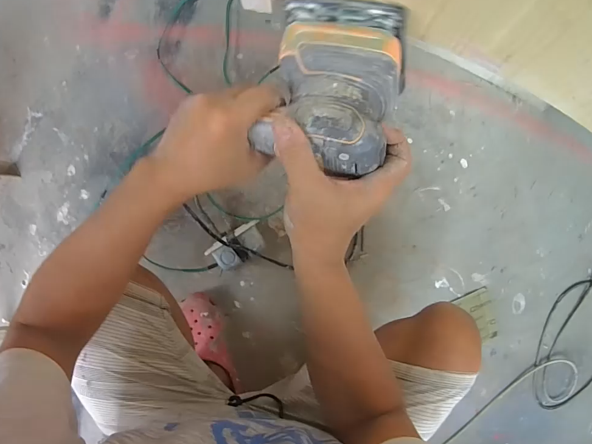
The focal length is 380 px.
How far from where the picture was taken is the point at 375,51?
0.258 meters

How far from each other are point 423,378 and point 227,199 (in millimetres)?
498

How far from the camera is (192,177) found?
0.276m

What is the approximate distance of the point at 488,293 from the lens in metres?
0.712

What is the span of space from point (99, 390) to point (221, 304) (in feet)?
1.180

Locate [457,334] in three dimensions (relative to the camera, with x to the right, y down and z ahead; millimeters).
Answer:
(188, 123, 387)

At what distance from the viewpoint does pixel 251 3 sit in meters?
0.277

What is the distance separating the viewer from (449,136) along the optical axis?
0.739 metres

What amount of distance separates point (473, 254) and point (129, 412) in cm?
68.6

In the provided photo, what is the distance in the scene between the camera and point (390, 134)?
0.912 ft

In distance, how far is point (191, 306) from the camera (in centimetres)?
66.7

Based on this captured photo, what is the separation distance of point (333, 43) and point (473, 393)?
0.760 metres

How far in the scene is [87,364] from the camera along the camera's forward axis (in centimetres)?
35.4

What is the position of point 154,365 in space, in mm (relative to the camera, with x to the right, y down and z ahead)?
(-163, 170, 396)

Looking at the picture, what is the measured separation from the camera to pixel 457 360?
36.7cm

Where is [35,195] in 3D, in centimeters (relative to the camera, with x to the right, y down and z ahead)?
(-59.9, -7.1, 71.7)
